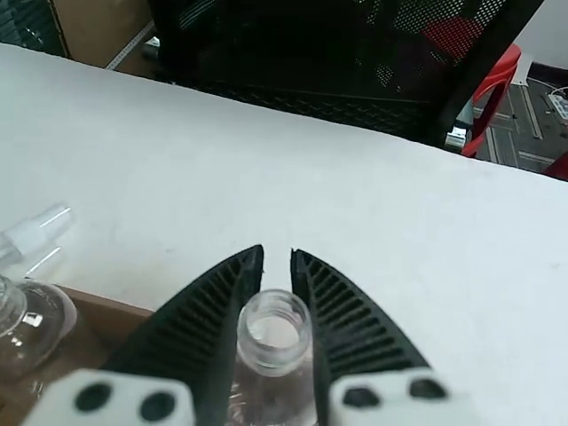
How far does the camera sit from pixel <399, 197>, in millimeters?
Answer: 354 millimeters
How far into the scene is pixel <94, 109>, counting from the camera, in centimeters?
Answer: 37.9 centimeters
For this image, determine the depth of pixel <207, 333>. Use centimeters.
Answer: 9.7 centimeters
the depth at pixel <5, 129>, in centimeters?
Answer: 34.6 centimeters
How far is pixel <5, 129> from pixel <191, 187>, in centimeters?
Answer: 17.4 centimeters
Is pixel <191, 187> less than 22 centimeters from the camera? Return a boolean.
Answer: False
